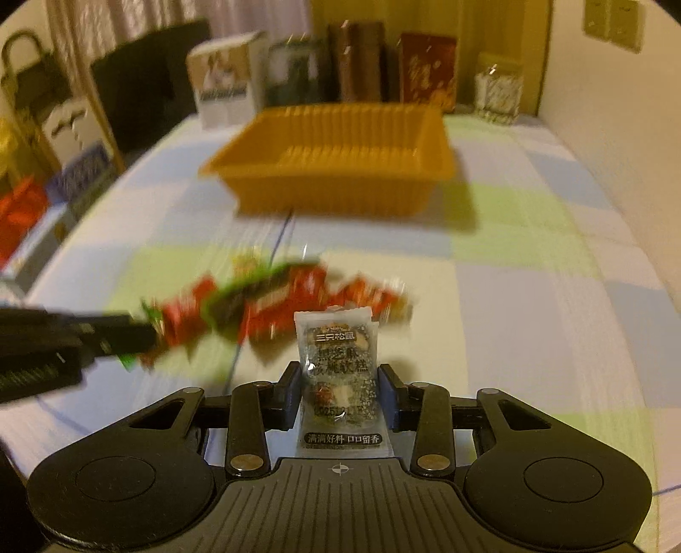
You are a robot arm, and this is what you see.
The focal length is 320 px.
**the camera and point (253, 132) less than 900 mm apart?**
yep

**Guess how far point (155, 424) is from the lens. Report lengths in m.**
0.071 m

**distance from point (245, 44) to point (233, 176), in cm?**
34.8 cm

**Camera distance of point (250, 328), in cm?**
21.5 cm

